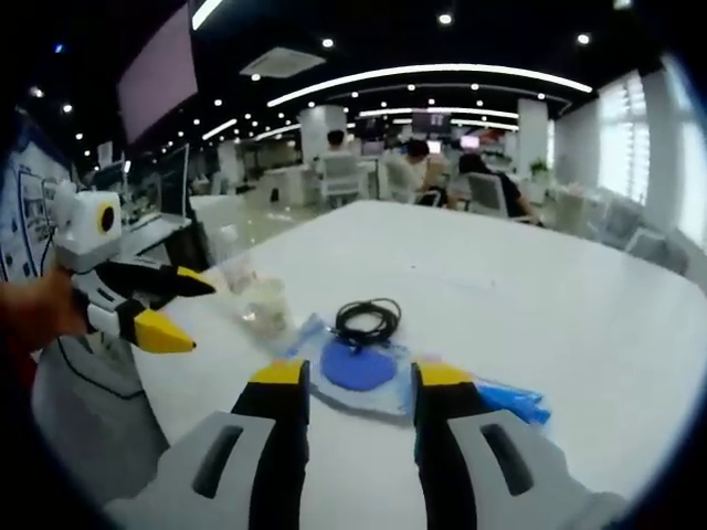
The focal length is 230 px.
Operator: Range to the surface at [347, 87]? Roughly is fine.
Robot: The camera is 422 centimetres from the surface at [347, 87].
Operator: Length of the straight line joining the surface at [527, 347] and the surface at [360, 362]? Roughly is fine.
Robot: About 27 centimetres.
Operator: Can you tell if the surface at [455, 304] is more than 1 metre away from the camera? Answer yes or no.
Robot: No.
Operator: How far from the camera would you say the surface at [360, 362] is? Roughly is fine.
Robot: Looks like 30 centimetres.
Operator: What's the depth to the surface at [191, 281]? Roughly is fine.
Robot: Close to 19 centimetres.
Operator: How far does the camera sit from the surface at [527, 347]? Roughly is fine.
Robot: Roughly 29 centimetres.
